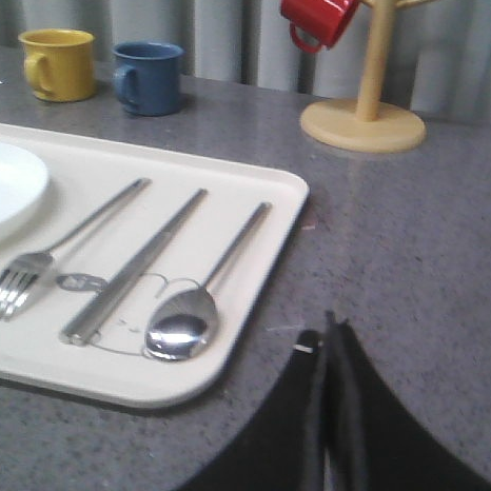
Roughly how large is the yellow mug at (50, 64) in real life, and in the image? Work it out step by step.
True size ≈ 7.5 cm
Opposite edges: (24, 66), (93, 63)
Size in pixels = √((93 − 24)² + (66 − 63)²) = 69 px
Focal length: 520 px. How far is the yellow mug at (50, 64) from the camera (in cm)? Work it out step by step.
Distance from the camera = focal length × true size / size in pixels = 520 × 7.5 / 69 = 56.5 cm
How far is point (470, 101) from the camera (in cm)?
69.6
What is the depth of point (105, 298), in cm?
31.6
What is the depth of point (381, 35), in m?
0.567
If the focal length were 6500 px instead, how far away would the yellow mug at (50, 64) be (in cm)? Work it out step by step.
Distance from the camera = focal length × true size / size in pixels = 6500 × 7.5 / 69 = 706.5 cm
